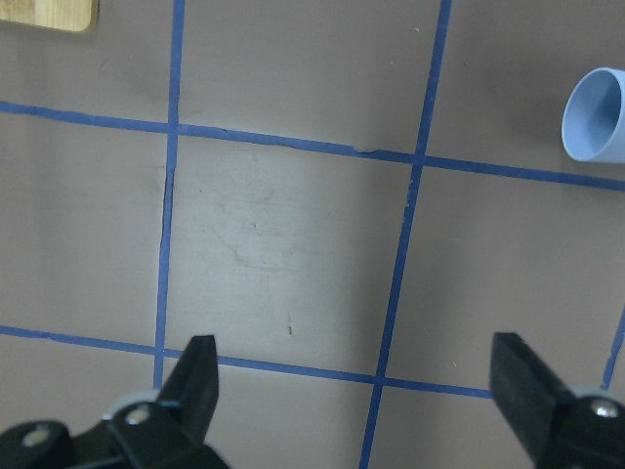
What's the fingertip-to-target distance if the target is the cup at (593, 122) (millimeters)? -> I estimate 377mm.
